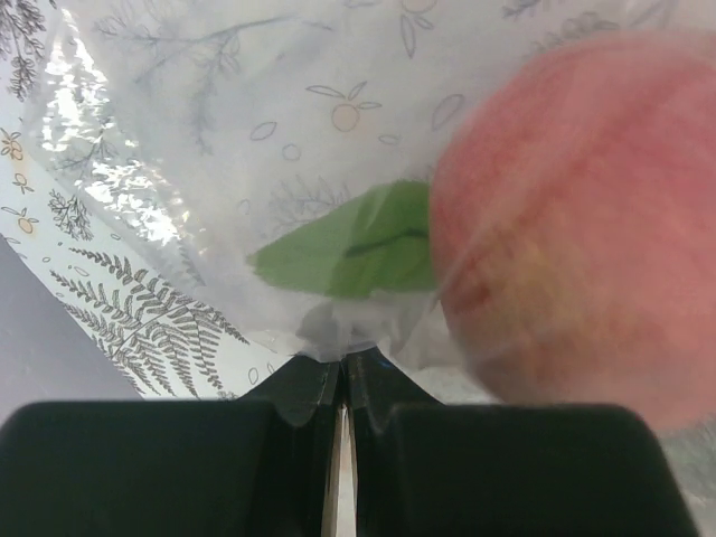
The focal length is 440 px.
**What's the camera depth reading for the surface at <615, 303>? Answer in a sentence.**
The estimated depth of the surface at <615, 303> from the camera is 10.7 centimeters.

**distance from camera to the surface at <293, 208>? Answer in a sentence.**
In this image, the depth of the surface at <293, 208> is roughly 15.2 centimeters.

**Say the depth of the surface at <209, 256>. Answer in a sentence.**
Relative to the camera, the surface at <209, 256> sits at a depth of 18.0 centimeters.

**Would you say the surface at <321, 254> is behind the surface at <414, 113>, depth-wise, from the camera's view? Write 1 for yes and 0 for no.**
1

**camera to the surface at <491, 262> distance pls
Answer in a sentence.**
Measured from the camera, the surface at <491, 262> is 11.9 centimeters away.

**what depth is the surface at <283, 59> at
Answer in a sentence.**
In this image, the depth of the surface at <283, 59> is roughly 12.5 centimeters.

